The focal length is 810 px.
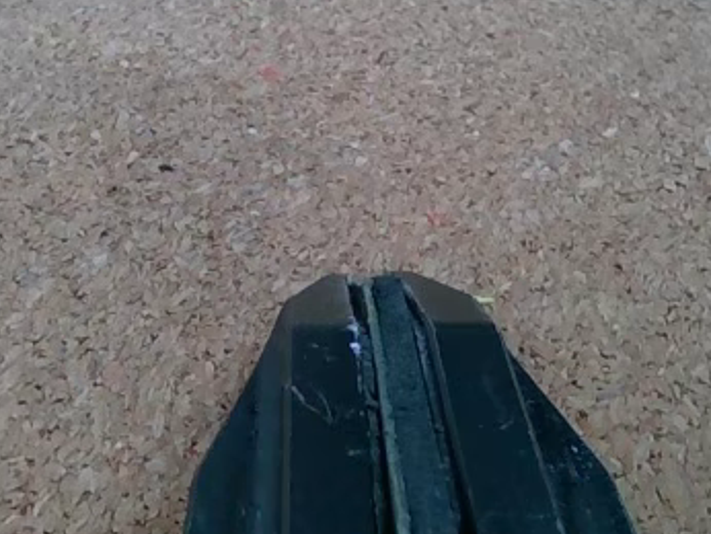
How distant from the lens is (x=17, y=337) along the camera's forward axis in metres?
0.106

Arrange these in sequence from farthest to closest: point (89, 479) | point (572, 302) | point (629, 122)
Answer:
1. point (629, 122)
2. point (572, 302)
3. point (89, 479)

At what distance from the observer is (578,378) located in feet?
0.354

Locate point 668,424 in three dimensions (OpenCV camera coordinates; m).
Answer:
(0.039, 0.020, 0.105)

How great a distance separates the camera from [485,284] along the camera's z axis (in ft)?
0.385

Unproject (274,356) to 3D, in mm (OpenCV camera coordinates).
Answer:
(-9, 9, 85)

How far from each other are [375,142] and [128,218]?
42mm

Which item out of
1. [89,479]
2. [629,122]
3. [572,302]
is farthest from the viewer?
[629,122]

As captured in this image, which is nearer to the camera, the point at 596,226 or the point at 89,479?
the point at 89,479

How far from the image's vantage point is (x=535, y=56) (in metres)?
0.153

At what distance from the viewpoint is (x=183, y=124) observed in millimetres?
135

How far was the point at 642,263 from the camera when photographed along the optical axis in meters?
0.121

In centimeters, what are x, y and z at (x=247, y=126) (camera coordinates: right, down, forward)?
(-1.8, -2.4, 13.5)

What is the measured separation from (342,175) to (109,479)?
2.33 inches

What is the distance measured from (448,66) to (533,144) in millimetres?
24

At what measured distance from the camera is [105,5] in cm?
15.6

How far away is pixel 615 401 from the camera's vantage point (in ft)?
0.349

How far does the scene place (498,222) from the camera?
0.125m

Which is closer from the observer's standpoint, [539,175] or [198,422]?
[198,422]

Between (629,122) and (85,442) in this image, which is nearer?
(85,442)

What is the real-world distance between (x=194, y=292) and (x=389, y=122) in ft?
0.156

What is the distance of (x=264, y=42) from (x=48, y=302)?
0.068m

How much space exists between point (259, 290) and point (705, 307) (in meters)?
0.063
